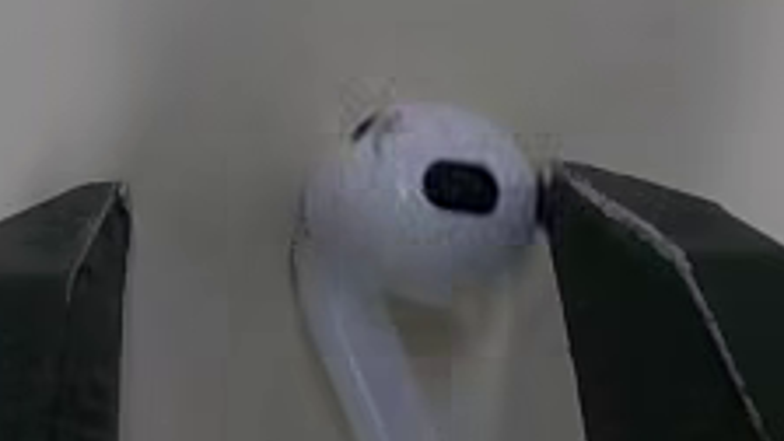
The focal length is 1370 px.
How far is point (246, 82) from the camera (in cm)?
10.3
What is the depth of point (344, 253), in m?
0.096
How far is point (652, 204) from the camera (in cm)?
8.4
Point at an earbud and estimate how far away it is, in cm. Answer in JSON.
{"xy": [418, 208], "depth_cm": 9.1}
